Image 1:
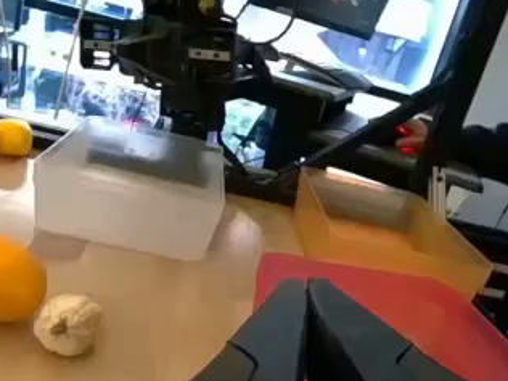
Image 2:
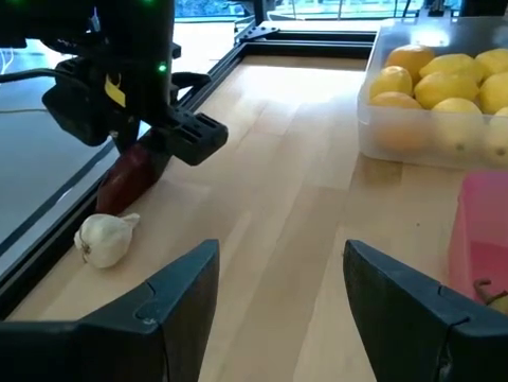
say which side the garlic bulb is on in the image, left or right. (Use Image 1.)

Left.

